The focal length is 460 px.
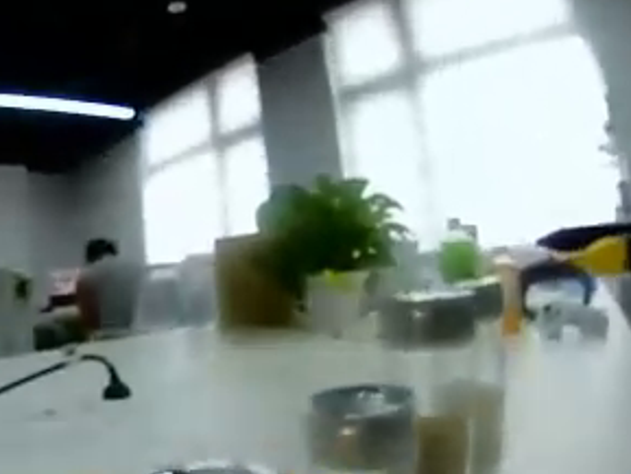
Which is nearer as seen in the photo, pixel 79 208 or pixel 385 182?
pixel 385 182

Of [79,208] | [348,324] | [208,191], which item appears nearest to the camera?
[348,324]

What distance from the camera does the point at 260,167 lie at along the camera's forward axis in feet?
11.41

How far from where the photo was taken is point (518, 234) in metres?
2.37

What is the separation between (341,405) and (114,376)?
1.429ft

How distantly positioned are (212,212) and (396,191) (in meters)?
1.68

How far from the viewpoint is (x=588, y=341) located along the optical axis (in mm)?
602

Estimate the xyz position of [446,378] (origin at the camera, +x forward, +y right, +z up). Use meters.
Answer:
(0.222, 0.070, -0.070)

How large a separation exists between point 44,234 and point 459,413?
5518 millimetres

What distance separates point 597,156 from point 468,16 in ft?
3.61

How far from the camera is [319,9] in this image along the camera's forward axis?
3.05m

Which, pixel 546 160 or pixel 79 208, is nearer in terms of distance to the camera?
pixel 546 160

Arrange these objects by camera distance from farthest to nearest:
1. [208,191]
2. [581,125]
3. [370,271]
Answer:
[208,191]
[581,125]
[370,271]

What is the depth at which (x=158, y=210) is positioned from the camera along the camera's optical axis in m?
4.23

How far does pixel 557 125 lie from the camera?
220.0 cm

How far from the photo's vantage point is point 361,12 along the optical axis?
288.4 centimetres

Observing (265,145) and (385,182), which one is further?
(265,145)

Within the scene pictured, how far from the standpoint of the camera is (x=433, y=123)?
8.706 feet

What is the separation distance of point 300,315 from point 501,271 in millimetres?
557

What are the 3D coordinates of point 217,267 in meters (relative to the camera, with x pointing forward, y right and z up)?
(1.219, -0.267, -0.082)

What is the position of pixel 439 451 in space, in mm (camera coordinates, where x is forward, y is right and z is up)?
(219, 71, -110)

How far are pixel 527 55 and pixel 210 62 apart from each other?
2612 mm

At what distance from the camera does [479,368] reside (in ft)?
0.79
